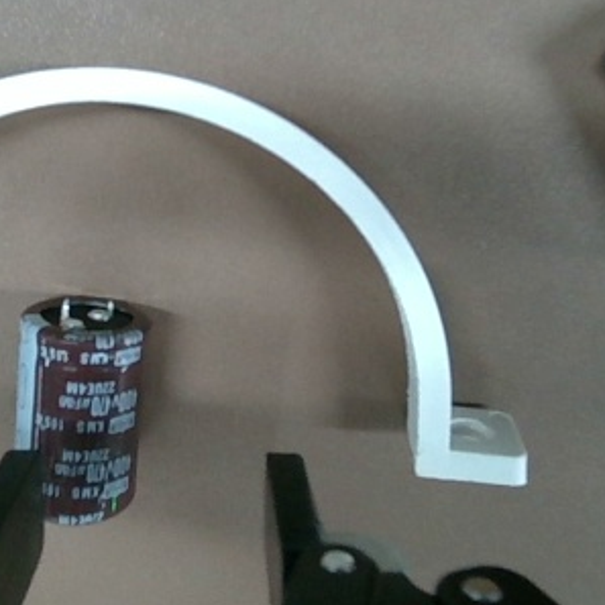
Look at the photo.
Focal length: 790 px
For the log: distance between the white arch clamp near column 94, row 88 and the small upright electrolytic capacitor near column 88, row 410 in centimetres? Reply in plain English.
Between the white arch clamp near column 94, row 88 and the small upright electrolytic capacitor near column 88, row 410, the distance is 7.0 cm.
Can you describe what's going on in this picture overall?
A robot gripper's black fingers reach in from the bottom edge over a plain brownish-grey surface. A dark cylindrical capacitor with white printing is on the left, and a white curved bracket with a flat foot sweeps across from the left edge to the right side.
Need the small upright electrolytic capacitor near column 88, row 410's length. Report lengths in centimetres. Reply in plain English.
The longest measurement of the small upright electrolytic capacitor near column 88, row 410 is around 5.2 cm.
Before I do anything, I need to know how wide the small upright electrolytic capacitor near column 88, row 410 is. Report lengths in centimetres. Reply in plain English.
The small upright electrolytic capacitor near column 88, row 410 is roughly 2.8 cm across.
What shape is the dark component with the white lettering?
A cylinder
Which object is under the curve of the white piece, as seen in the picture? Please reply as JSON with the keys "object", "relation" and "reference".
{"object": "dark capacitor with white printing", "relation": "under", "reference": "curve of the white bracket"}
